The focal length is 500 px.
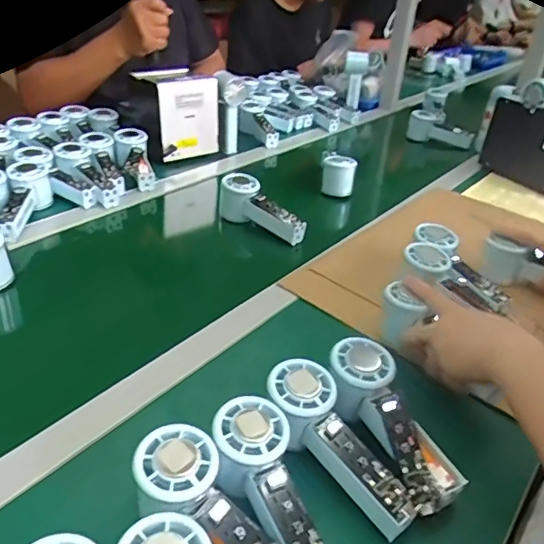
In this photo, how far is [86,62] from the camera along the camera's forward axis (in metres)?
1.028

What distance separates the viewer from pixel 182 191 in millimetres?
970

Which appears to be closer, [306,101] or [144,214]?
[144,214]

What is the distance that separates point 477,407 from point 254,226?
0.408 m

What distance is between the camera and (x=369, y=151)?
1.437 metres

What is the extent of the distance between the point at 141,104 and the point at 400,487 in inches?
32.21

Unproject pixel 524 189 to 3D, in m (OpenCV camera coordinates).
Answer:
(0.482, -0.158, 0.957)

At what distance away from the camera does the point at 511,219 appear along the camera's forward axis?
819 mm

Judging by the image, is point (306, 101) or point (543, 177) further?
point (306, 101)

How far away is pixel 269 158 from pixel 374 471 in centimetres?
77.5

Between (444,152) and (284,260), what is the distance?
57.3cm

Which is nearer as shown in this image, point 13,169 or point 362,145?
point 13,169

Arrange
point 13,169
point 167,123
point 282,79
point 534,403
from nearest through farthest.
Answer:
point 534,403
point 13,169
point 167,123
point 282,79

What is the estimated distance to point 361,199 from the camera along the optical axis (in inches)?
59.92

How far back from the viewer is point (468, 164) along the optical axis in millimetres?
1060

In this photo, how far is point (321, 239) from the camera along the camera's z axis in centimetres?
90.3

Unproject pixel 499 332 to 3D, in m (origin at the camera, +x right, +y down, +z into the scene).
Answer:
(0.195, 0.052, 0.428)

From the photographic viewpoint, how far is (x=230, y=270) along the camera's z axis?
31.71 inches

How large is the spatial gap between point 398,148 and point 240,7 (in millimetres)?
659

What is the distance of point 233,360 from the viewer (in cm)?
52.9

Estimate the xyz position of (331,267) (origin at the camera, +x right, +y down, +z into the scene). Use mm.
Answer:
(77, -5, 643)

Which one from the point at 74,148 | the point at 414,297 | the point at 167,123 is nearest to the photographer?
the point at 414,297
